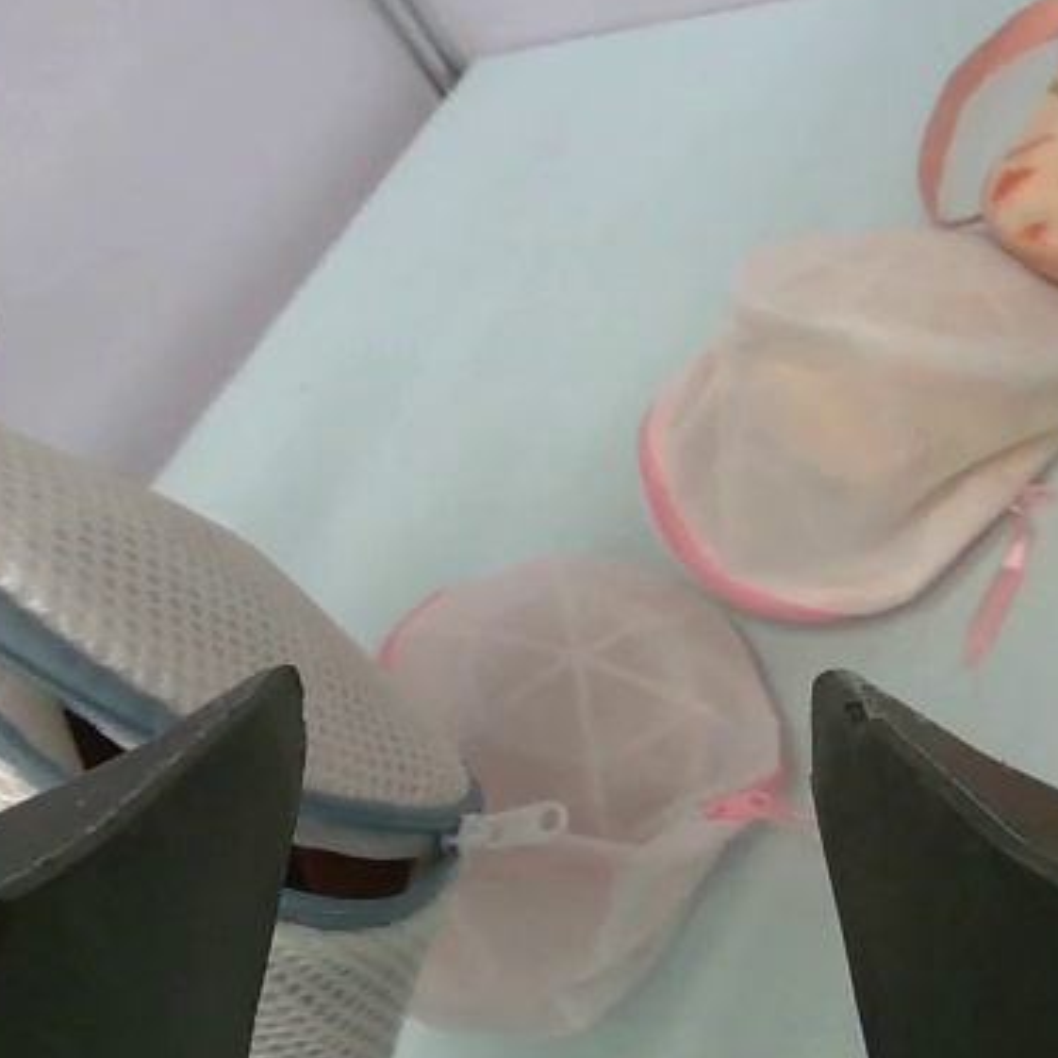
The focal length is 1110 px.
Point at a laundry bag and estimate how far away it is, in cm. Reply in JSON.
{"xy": [595, 691], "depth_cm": 40.8}
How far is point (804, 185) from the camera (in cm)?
62.5
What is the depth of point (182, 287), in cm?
88.4
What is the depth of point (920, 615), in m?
0.431
